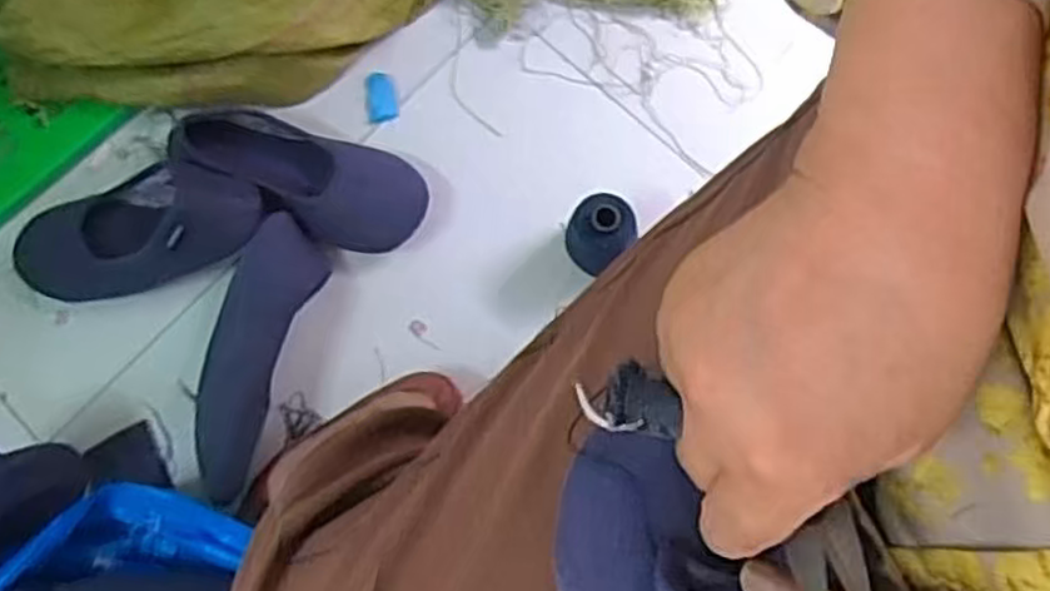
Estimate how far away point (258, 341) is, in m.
0.772
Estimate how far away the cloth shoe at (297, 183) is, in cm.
83.3
